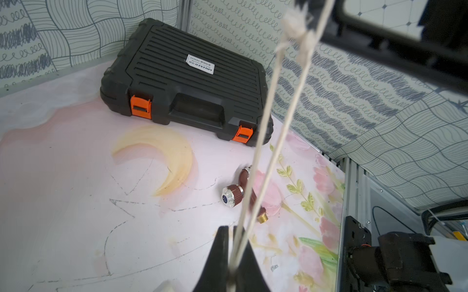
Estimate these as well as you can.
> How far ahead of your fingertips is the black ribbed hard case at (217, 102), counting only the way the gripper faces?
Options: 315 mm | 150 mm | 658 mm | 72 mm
315 mm
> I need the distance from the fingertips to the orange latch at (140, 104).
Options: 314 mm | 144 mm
314 mm
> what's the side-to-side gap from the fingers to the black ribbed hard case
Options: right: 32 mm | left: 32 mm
left: 32 mm
